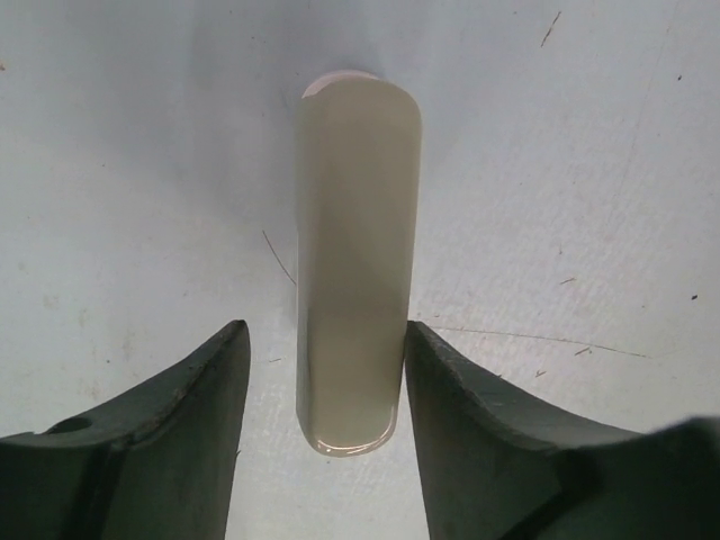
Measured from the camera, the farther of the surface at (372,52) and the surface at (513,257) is the surface at (513,257).
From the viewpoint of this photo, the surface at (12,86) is 5.4in away.
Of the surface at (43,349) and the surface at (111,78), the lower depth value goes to the surface at (111,78).
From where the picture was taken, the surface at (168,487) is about 2.9in away.
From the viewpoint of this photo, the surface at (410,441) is 9.0in away.
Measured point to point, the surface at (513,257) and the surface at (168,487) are 5.6in apart.
